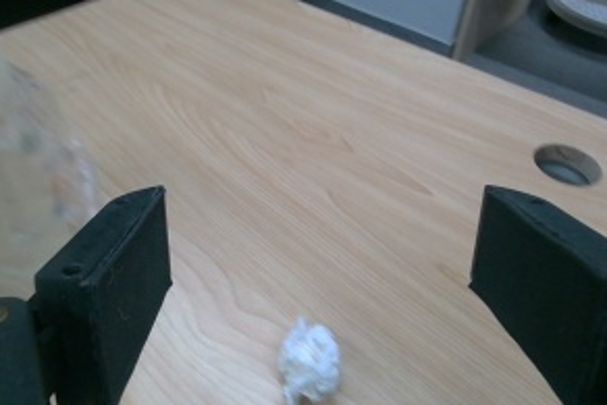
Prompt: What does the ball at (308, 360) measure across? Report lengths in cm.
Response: roughly 3.0 centimetres

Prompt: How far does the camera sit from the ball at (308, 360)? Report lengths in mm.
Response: roughly 218 millimetres

